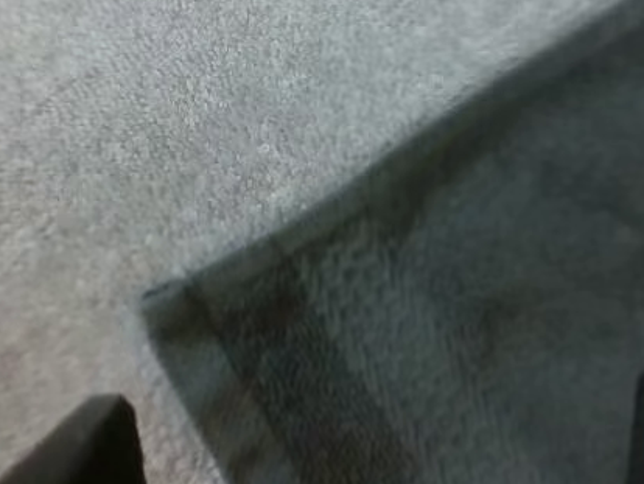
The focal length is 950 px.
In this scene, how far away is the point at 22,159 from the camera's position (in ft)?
0.792

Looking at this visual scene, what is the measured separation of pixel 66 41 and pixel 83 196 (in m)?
0.043

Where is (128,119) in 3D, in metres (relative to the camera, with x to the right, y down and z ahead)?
(-0.050, -0.032, 0.245)

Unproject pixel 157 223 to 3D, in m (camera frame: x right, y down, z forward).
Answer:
(-0.042, -0.005, 0.241)

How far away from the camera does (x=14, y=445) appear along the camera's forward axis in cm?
22.8

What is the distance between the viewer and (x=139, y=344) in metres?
0.233

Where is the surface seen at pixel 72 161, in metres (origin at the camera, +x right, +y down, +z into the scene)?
(-0.063, -0.021, 0.241)

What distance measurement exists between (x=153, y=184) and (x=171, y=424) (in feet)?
0.197

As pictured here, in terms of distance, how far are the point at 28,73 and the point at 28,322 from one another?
6.5cm

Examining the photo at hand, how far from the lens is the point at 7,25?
0.824 feet

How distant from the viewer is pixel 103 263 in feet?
0.774

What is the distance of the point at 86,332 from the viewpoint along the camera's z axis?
0.762 ft

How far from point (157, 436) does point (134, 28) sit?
10.6cm

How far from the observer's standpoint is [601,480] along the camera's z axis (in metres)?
0.227

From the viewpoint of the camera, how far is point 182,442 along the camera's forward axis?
0.753ft

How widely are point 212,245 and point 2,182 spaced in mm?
55

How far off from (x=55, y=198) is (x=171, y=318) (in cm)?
4.2

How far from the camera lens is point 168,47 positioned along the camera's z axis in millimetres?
251
